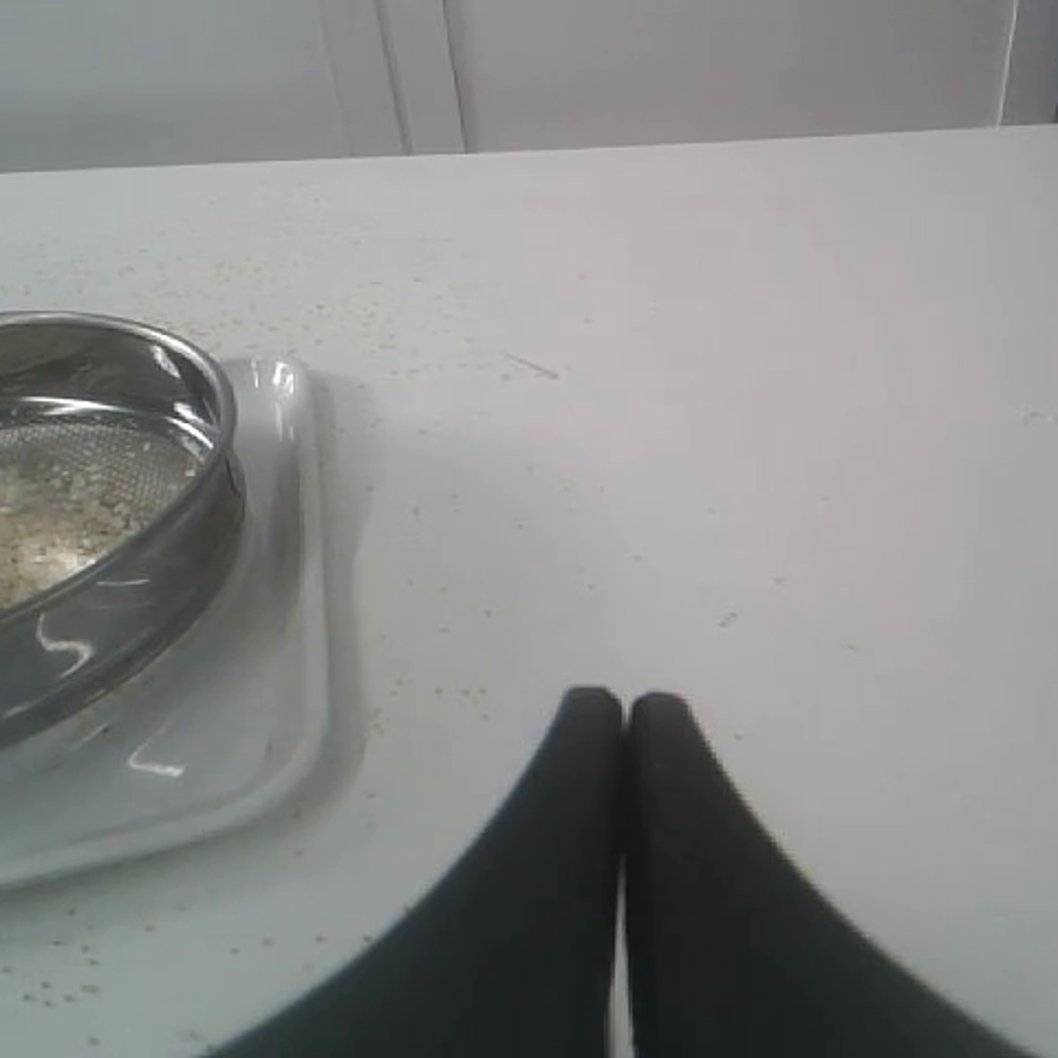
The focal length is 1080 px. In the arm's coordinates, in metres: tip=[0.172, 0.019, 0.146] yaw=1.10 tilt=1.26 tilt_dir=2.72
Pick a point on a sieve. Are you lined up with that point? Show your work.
Sieve: at (124, 574)
Where the gripper would land, going straight down: below the image
Error right in the image ≈ -0.158 m
Error up in the image ≈ 0.160 m
Image right, in the arm's axes = (cos(yaw), sin(yaw)) = (cos(1.10), sin(1.10)) = (0.454, 0.891)
Image up, in the arm's axes = (-sin(yaw), cos(yaw)) = (-0.891, 0.454)
Move = error right × image right + error up × image up = -0.158 × (0.454, 0.891) + 0.160 × (-0.891, 0.454) = (-0.214, -0.068) m
Goal = tip + move = (0.172, 0.019) + (-0.214, -0.068) = (-0.042, -0.049) m
Length of the move = √((-0.214)² + (-0.068)²) = 0.225 m
Lined up (within 0.02 m)? 0.225 ≥ 0.02, so no
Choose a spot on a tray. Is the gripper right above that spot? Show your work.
Tray: at (278, 664)
Where the gripper would land, going straight down: below the image
Error right in the image ≈ -0.127 m
Error up in the image ≈ 0.164 m
Image right, in the arm's axes = (cos(yaw), sin(yaw)) = (cos(1.10), sin(1.10)) = (0.454, 0.891)
Image up, in the arm's axes = (-sin(yaw), cos(yaw)) = (-0.891, 0.454)
Move = error right × image right + error up × image up = -0.127 × (0.454, 0.891) + 0.164 × (-0.891, 0.454) = (-0.204, -0.039) m
Goal = tip + move = (0.172, 0.019) + (-0.204, -0.039) = (-0.032, -0.020) m
Length of the move = √((-0.204)² + (-0.039)²) = 0.208 m
Lined up (within 0.02 m)? 0.208 ≥ 0.02, so no
